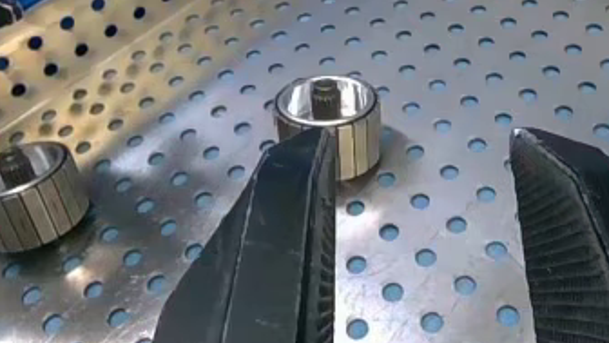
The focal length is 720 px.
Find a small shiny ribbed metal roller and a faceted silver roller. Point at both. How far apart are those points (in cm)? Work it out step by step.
Small shiny ribbed metal roller: at (26, 196), depth ≈ 22.9 cm
Faceted silver roller: at (343, 106), depth ≈ 24.4 cm
Difference across the image ≈ 10.6 cm
Depth difference = 24.4 − 22.9 = 1.5 cm
Distance = √(difference across the image² + depth difference²) = √(10.6² + 1.5²) = 10.7 cm
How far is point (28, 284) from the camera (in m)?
0.230
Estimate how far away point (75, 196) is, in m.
0.240
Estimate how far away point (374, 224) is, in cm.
22.5
